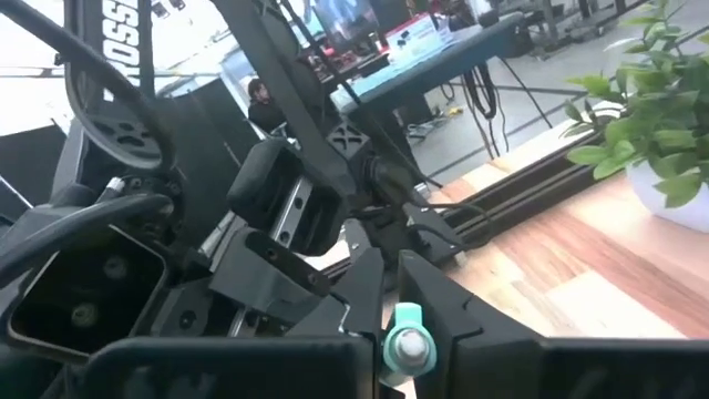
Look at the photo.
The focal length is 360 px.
Taking the spot at pixel column 639, row 156 as the reference, how far behind it is the spot at pixel column 404, row 82 in depth, in inches? Just the number.
Answer:
23.2
What's the camera depth reading for the spot at pixel column 524, row 292, in inches? Just the number.
Answer:
12.4
quick q: the spot at pixel column 574, row 21 farther from cam than the spot at pixel column 602, row 187? (Y/N)
Answer:
Y
